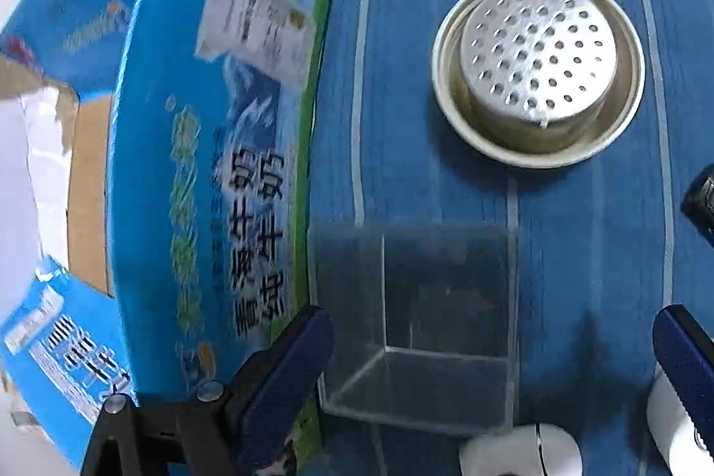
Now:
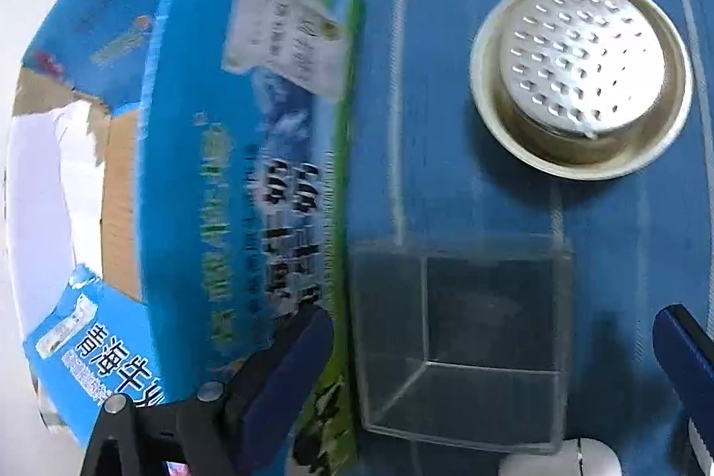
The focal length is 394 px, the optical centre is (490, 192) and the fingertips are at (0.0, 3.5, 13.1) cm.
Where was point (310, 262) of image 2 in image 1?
[274, 248]
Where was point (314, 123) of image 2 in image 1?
[280, 111]
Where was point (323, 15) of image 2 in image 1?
[292, 4]
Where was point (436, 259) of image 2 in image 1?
[395, 245]
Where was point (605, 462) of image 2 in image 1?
[565, 448]
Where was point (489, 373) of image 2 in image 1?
[446, 358]
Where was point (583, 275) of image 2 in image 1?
[538, 263]
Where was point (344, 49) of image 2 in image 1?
[311, 38]
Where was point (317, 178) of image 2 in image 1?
[281, 165]
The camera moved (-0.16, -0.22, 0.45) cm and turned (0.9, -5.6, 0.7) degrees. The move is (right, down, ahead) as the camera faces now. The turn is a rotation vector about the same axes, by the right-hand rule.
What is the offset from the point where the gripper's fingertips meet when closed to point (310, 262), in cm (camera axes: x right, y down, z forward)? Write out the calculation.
In image 1: (274, 248)
Lens distortion: too large to triangulate
Depth by eye ≈ 13.8 cm
Right of the camera ≈ -6.9 cm
Down from the camera ≈ 2.7 cm
Offset = (right, down, depth) - fingertips = (-6.9, 2.7, 13.8) - (0.0, 3.5, 13.1) = (-6.9, -0.8, 0.7) cm
Between the fingers? no
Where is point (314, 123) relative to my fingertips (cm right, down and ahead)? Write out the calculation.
In image 1: (280, 111)
Lens distortion: too large to triangulate
Depth by eye ≈ 13.9 cm
Right of the camera ≈ -6.8 cm
Down from the camera ≈ -2.6 cm
Offset = (right, down, depth) - fingertips = (-6.8, -2.6, 13.9) - (0.0, 3.5, 13.1) = (-6.8, -6.1, 0.8) cm
Between the fingers? no
